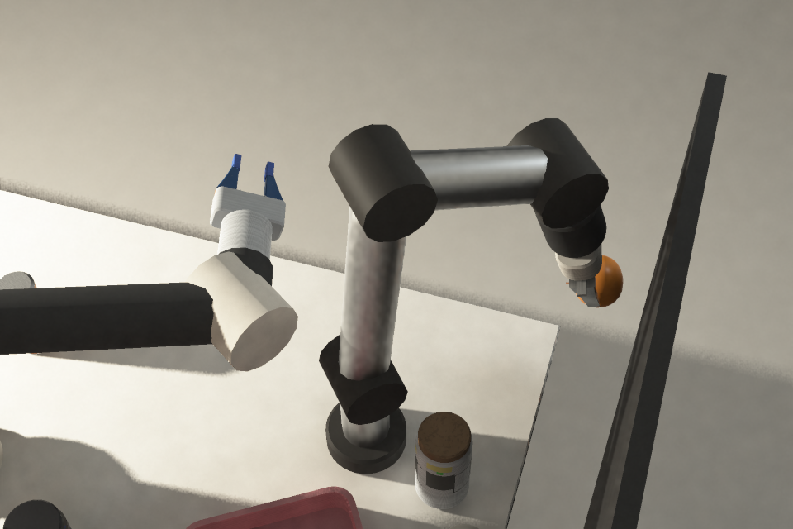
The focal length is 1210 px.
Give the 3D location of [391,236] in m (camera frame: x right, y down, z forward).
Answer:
(-0.005, -0.028, 1.224)

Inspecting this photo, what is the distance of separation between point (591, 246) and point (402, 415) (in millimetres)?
375

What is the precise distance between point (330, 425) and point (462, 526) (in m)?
0.23

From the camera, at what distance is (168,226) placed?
9.817 ft

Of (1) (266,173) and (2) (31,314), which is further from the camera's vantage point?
(1) (266,173)

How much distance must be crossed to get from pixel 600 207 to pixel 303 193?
1745 millimetres

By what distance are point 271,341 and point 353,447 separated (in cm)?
21.8

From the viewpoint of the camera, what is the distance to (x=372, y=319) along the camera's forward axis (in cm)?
135.5

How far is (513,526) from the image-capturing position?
2506 mm

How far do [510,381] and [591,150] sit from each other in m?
1.56

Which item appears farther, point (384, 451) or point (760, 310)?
point (760, 310)

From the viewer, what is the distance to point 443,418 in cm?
148.6

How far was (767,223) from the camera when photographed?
2.98 m

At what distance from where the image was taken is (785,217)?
2991 millimetres

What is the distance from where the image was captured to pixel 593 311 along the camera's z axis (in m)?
2.83

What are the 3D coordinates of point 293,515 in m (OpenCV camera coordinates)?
(-0.132, 0.323, 1.554)

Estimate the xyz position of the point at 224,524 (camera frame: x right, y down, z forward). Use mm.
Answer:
(-217, 327, 1520)

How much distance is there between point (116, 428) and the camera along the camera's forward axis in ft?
5.39

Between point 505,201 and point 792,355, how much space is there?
1702 mm

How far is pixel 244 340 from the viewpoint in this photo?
1406 millimetres

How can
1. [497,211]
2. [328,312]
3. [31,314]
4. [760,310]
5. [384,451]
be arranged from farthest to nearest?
[497,211] → [760,310] → [328,312] → [384,451] → [31,314]

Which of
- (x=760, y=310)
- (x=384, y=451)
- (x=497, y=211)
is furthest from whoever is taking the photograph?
(x=497, y=211)
